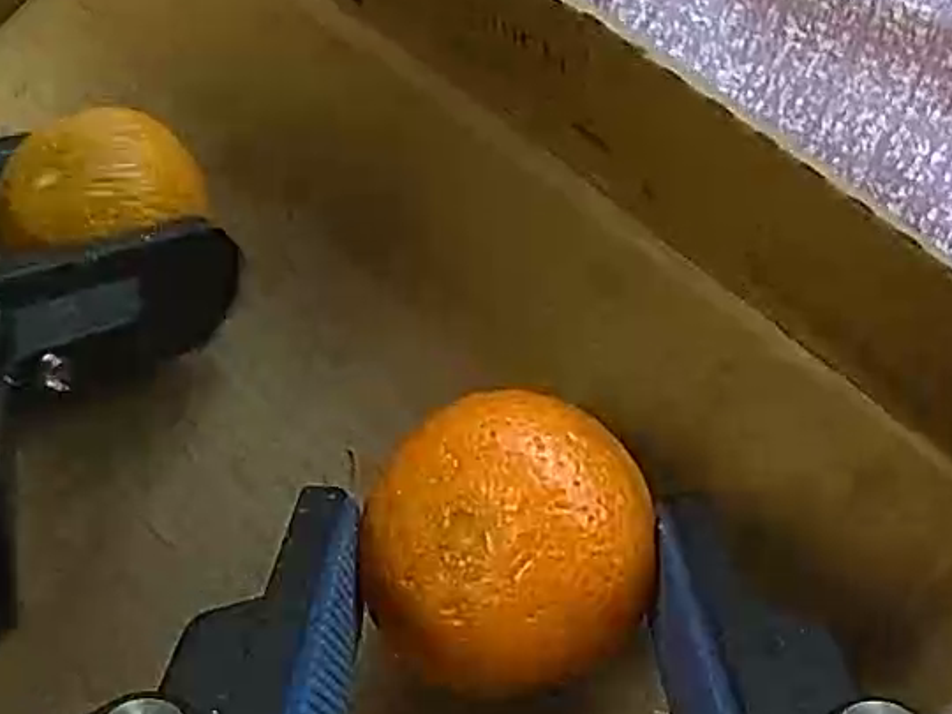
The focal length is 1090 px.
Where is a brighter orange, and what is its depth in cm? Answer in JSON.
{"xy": [510, 540], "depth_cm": 11.0}
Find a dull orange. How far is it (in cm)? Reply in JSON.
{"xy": [104, 178], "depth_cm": 14.2}
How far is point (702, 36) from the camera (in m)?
0.168
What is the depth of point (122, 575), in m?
0.146
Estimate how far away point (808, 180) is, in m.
0.111
